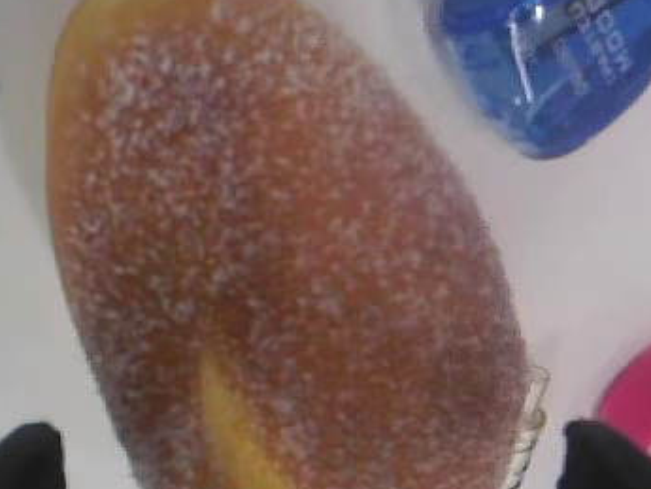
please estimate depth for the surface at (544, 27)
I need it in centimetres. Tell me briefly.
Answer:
About 15.6 cm from the camera.
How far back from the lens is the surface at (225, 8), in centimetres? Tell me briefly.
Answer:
I'd estimate 12.1 cm.
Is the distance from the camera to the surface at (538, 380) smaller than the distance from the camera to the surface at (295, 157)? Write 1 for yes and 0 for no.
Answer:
0
